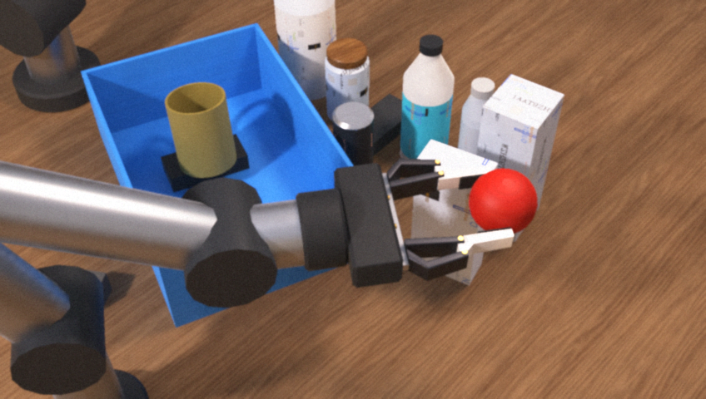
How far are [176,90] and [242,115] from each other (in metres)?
0.172

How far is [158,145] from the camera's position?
1.222 m

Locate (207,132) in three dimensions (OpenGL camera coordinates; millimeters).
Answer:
(-188, 87, -1079)

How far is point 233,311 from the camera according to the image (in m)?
1.022

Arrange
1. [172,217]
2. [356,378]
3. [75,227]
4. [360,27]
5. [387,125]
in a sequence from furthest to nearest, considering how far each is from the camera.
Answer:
[360,27] → [387,125] → [356,378] → [172,217] → [75,227]

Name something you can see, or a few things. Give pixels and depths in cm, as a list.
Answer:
- mug (202,130): 107.4 cm
- bottle (426,99): 109.0 cm

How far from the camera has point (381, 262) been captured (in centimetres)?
74.3

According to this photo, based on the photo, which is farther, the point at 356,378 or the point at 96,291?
the point at 356,378

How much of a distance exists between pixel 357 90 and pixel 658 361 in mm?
540

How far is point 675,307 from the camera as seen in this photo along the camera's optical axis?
1.018 meters

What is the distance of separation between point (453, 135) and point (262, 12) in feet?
1.445

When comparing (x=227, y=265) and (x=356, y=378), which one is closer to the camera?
(x=227, y=265)

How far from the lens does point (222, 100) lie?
1080 millimetres

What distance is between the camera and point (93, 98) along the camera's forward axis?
3.656 ft

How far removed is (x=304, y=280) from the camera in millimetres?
1053

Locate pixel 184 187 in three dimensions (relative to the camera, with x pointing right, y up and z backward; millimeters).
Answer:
(-233, 17, -1157)

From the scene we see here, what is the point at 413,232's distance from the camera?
3.375ft

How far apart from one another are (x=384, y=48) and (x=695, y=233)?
57.0 centimetres
